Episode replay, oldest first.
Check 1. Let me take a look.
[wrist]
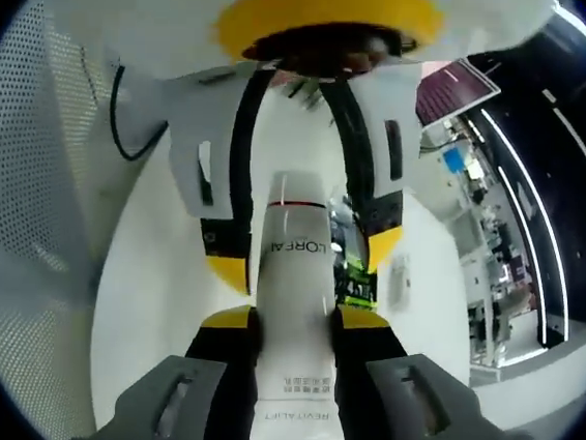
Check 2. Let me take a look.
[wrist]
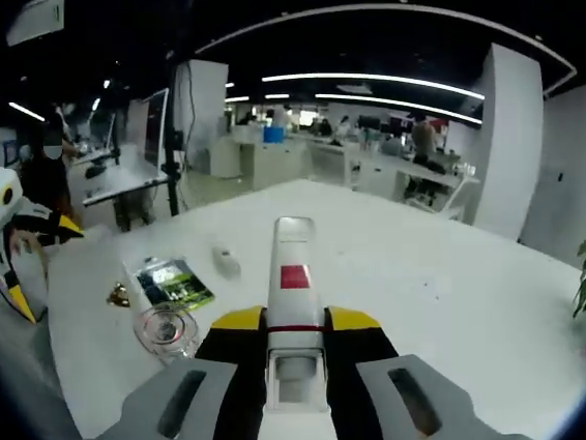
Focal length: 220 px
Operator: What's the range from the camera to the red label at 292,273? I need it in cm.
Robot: 11.9
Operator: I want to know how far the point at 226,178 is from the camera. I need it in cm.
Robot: 371.7
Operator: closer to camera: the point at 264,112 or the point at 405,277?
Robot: point at 405,277
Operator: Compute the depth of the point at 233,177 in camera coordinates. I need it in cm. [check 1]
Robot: 8.1
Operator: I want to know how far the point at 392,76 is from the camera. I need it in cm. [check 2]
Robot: 354.7
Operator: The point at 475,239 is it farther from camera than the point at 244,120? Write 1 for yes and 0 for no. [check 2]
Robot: 0
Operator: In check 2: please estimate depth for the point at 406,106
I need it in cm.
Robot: 411.5
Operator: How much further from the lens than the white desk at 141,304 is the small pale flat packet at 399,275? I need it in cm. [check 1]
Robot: 22.1
